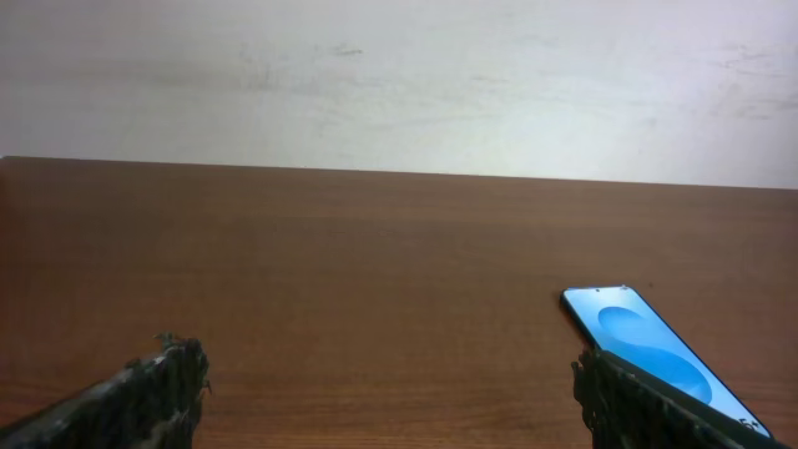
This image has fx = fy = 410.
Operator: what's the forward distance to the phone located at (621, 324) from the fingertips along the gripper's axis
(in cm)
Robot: 20.5 cm forward.
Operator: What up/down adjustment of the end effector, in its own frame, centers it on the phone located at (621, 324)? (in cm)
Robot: It's 15.8 cm down.
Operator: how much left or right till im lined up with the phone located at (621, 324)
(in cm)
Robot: Probably 19.2 cm to the right.
